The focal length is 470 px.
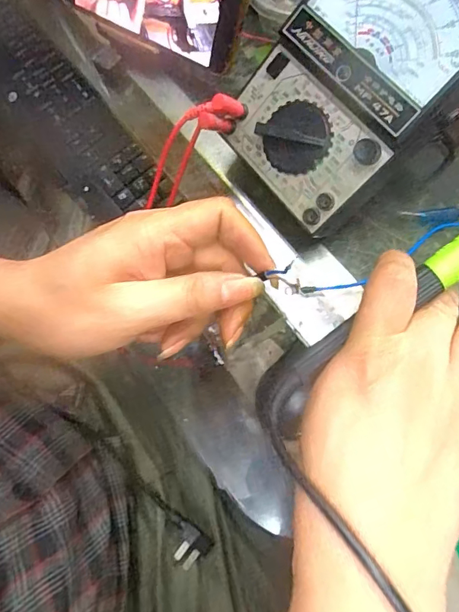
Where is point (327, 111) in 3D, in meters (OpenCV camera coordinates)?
(0.061, -0.121, 0.272)

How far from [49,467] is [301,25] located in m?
0.352

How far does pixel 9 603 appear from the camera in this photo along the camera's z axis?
0.310 metres

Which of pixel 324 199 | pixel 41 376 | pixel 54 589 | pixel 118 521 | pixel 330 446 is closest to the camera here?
pixel 330 446

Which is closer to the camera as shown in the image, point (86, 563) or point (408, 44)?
point (408, 44)

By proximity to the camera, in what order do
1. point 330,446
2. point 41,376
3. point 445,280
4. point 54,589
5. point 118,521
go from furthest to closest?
point 41,376, point 118,521, point 54,589, point 445,280, point 330,446

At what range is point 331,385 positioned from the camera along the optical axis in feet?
0.752

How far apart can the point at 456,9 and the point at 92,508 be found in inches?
16.55

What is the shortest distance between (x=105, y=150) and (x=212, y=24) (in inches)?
8.09

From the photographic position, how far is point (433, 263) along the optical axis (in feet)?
0.800

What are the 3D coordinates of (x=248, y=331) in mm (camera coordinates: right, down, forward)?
(19, 22, 441)

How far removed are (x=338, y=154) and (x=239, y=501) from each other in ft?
0.993

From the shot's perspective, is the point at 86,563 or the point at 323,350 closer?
the point at 323,350

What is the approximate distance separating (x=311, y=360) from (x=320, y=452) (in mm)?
50

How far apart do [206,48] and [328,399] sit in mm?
268

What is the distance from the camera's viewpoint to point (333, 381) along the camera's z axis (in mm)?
229

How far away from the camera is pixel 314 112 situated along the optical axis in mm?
276

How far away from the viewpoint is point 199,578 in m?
0.479

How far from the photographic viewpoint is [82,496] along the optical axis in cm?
38.7

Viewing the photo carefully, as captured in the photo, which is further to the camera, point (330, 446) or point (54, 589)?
point (54, 589)

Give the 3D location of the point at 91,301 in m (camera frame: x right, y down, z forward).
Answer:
(-0.067, -0.003, 0.239)

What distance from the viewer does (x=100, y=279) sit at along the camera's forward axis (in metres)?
0.239

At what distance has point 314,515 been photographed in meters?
0.215
